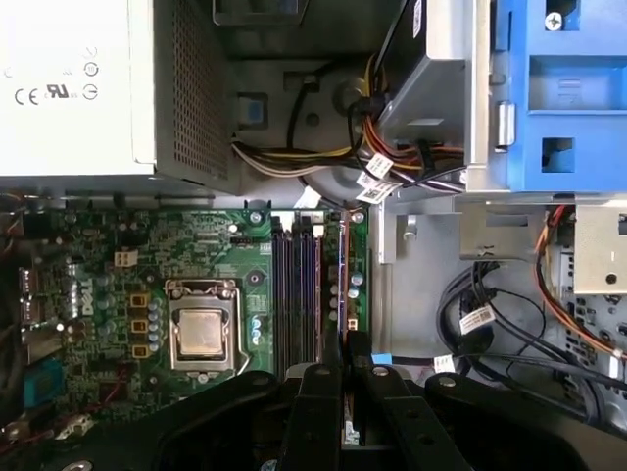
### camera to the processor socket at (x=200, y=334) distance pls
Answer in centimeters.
Estimated at 27.4 cm.

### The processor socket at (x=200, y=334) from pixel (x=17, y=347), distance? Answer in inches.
Roughly 4.2 in in a straight line.

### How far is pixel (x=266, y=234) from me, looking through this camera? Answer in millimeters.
It's roughly 276 mm from the lens.

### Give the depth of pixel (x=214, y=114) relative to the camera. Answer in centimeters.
Somewhere near 21.2 cm.

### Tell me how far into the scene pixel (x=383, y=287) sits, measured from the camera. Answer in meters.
I'd estimate 0.294 m.

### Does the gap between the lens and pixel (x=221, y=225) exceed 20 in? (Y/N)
N.

